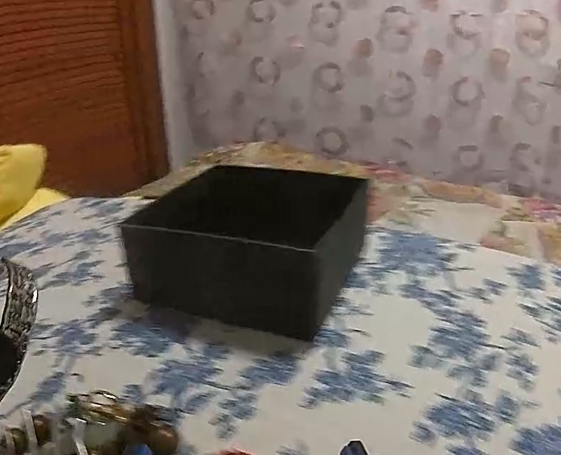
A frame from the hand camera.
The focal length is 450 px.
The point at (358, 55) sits 201 cm from the camera.
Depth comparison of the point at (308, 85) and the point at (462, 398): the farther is the point at (308, 85).
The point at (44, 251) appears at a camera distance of 37 cm.
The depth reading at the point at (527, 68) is 173 cm.
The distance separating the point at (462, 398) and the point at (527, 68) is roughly 203 cm.
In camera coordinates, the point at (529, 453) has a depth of 16 cm.
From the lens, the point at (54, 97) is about 105 cm away.
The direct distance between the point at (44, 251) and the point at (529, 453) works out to 40 cm.
